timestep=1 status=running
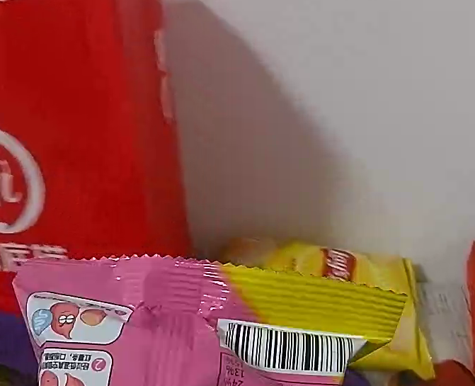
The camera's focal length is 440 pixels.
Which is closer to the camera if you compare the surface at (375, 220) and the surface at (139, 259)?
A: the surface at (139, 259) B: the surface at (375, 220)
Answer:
A: the surface at (139, 259)
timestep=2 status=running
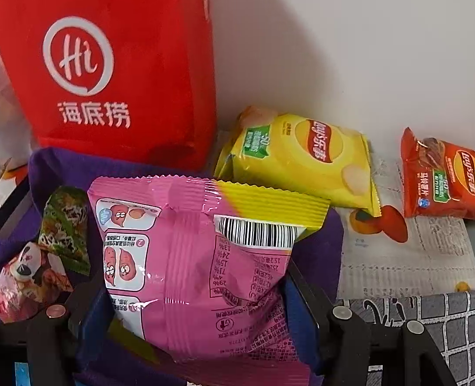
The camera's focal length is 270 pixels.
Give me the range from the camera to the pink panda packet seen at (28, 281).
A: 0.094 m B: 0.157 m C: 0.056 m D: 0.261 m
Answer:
B: 0.157 m
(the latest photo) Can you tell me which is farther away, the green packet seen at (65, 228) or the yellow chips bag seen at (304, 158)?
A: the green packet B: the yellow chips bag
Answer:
B: the yellow chips bag
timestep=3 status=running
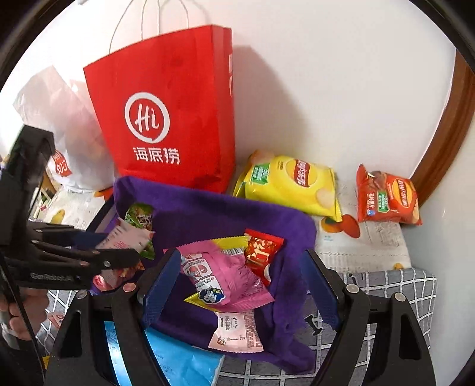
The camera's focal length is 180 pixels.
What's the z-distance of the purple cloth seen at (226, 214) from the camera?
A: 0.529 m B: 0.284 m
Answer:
B: 0.284 m
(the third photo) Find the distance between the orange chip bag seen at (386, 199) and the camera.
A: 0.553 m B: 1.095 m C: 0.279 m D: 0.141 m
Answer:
C: 0.279 m
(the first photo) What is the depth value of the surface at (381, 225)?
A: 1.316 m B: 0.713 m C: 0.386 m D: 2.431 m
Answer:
C: 0.386 m
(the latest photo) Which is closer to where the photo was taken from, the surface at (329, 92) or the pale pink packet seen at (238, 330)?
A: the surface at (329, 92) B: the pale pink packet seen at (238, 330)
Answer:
B: the pale pink packet seen at (238, 330)
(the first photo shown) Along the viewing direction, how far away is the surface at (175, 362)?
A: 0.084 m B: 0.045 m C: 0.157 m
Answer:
A: 0.084 m
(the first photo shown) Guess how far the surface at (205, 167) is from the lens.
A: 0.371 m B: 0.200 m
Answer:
A: 0.371 m
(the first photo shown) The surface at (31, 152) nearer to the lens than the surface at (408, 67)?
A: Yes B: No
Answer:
A: Yes
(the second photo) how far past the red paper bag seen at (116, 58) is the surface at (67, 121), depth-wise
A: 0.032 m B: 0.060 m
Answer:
B: 0.060 m
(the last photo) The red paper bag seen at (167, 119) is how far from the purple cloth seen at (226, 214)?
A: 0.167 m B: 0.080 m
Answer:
A: 0.167 m
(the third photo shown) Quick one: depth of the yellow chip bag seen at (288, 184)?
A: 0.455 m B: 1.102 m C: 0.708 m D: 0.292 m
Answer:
D: 0.292 m
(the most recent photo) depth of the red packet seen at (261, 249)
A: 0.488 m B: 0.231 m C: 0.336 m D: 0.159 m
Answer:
B: 0.231 m
